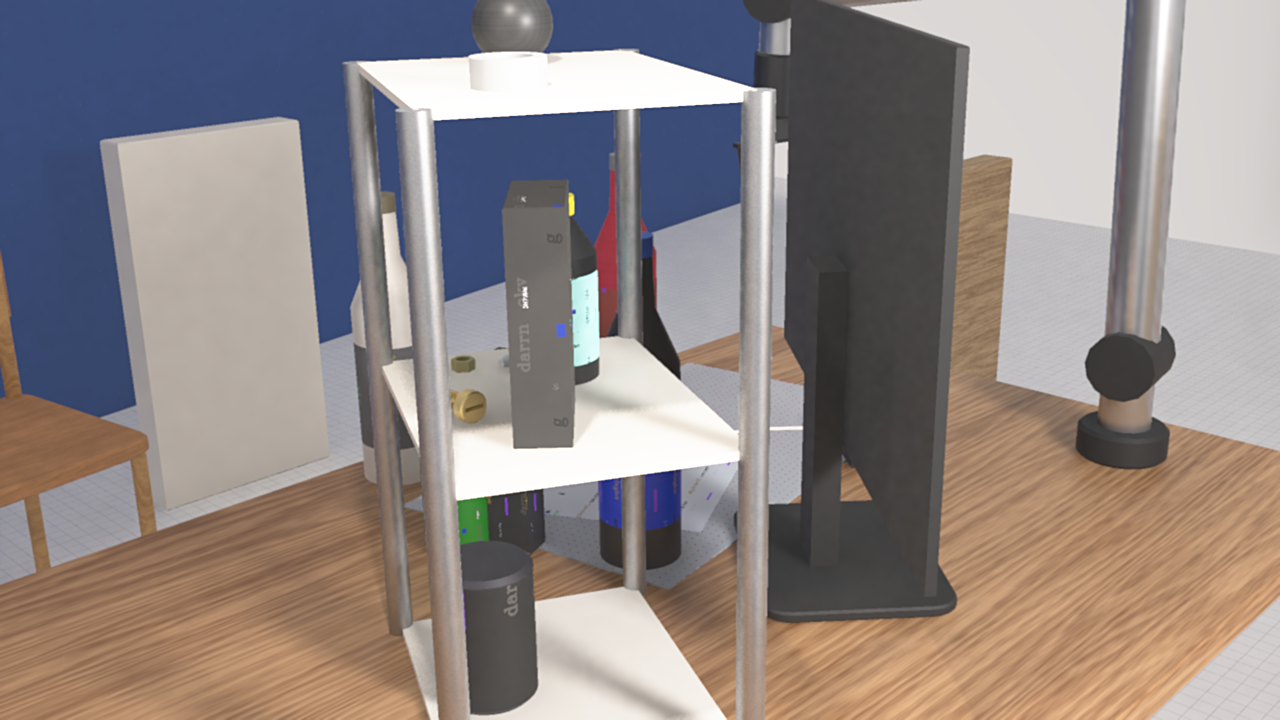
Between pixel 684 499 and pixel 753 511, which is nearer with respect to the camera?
pixel 753 511

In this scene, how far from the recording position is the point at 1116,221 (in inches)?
54.54

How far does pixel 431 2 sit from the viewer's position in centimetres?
452.4

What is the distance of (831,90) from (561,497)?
1.612 feet

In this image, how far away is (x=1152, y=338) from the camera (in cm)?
140.3

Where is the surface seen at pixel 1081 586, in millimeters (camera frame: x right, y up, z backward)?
(387, -199, -1186)

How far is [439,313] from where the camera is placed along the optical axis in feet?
2.540

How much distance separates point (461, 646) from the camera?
33.19 inches

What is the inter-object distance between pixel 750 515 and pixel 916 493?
0.421 feet

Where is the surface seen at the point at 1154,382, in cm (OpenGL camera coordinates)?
(53.3, -2.3, -140.1)

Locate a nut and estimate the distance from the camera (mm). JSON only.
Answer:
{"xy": [463, 364], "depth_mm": 1027}

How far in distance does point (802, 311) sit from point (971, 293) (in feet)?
6.659

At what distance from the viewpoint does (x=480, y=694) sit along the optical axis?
3.240 ft

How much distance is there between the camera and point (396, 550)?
1.096 meters

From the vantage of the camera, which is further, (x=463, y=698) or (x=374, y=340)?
(x=374, y=340)

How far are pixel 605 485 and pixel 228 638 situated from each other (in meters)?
0.344

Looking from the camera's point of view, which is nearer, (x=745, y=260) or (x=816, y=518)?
(x=745, y=260)

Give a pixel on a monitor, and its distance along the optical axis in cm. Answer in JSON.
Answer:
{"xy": [869, 312], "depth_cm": 105.5}

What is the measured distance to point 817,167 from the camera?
125.0 cm
